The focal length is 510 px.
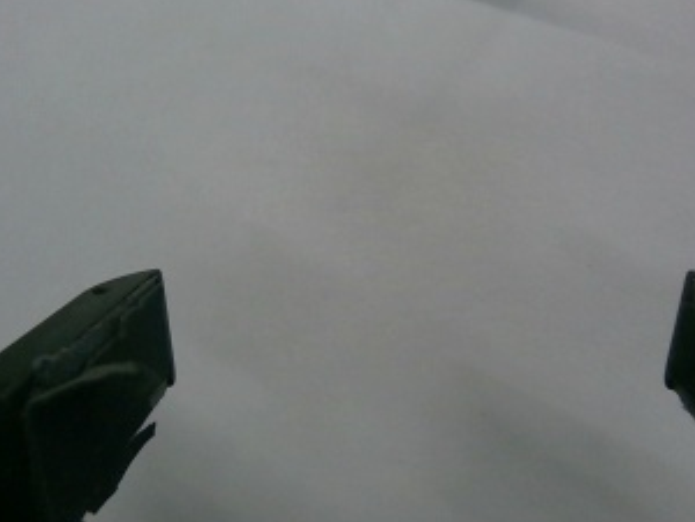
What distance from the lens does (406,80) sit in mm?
193

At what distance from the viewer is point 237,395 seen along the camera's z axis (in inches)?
6.01

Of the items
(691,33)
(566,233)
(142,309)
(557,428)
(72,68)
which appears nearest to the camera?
(142,309)

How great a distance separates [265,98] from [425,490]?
0.490 feet

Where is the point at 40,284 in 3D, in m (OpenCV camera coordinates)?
(-0.105, 0.008, 0.176)

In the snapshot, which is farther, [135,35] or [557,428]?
[135,35]

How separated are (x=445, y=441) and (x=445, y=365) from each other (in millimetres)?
22

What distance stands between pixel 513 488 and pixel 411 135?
0.119m

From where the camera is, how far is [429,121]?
0.184 m

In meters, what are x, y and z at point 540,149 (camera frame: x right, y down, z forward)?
(0.068, -0.039, 0.173)

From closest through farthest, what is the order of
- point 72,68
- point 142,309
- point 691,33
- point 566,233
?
point 142,309 → point 566,233 → point 691,33 → point 72,68

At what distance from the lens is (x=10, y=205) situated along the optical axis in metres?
0.191

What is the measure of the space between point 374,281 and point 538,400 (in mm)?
60

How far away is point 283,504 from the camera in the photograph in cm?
13.9

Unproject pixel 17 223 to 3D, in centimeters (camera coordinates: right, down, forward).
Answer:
(-12.0, -1.3, 18.8)

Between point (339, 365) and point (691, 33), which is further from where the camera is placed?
point (691, 33)

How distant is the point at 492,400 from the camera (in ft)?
0.468

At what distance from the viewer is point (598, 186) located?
16.5 centimetres

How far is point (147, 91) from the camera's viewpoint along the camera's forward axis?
20.6 cm

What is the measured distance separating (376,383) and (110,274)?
0.098 m

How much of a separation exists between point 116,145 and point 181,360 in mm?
92

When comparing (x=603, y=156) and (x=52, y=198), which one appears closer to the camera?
(x=603, y=156)

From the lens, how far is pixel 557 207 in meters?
0.164
